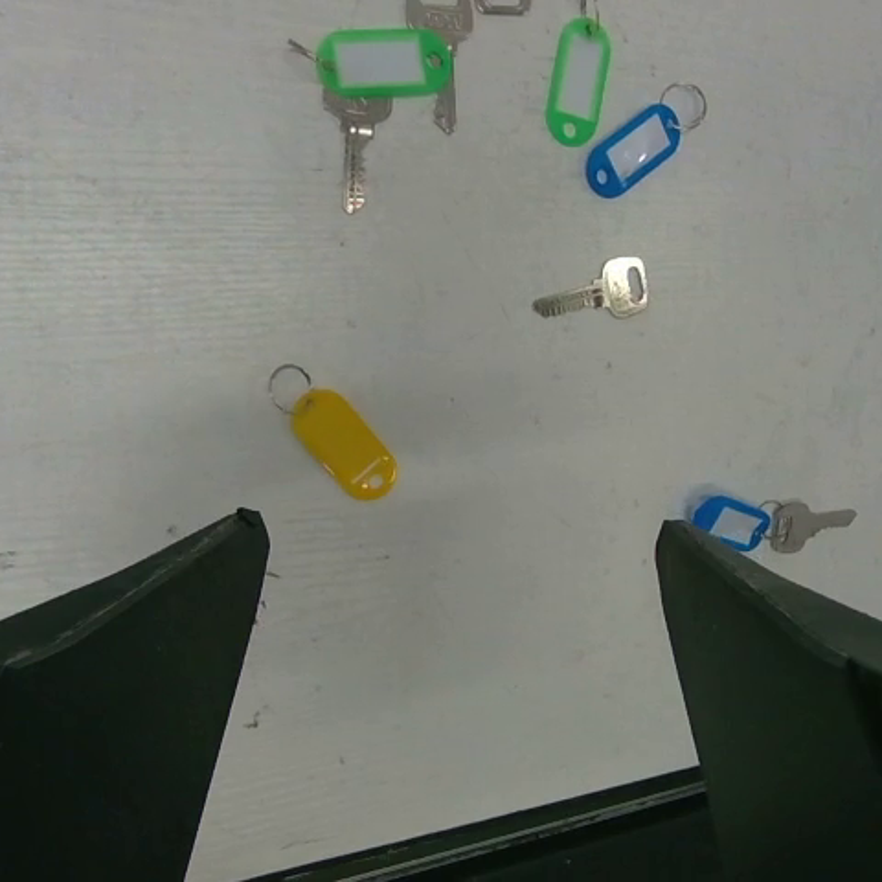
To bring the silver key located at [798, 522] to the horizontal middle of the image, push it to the left.
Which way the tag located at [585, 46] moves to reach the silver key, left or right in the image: right.
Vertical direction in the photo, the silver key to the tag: up.
